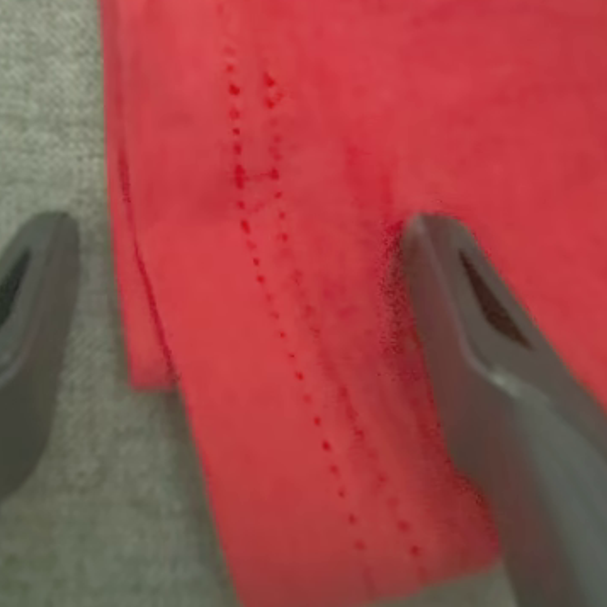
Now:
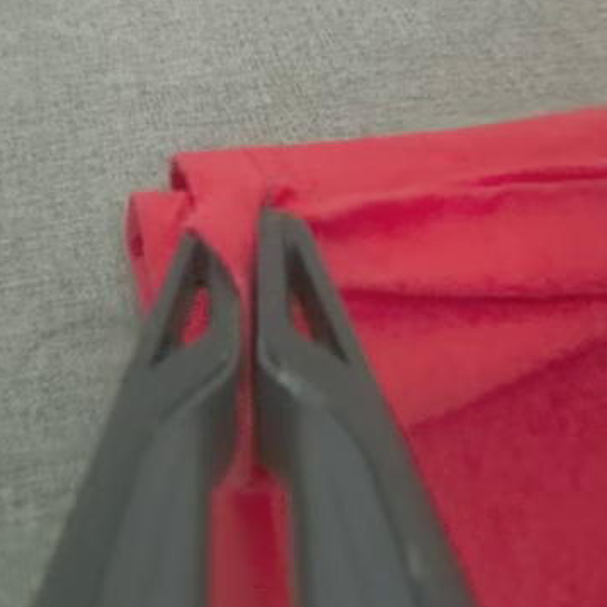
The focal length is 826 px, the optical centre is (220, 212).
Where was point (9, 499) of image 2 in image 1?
out of view
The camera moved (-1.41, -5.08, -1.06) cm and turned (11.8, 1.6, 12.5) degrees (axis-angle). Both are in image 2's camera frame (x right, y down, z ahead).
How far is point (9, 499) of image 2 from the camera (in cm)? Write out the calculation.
In image 1: out of view, so can't triangulate
Depth ≈ 12.5 cm
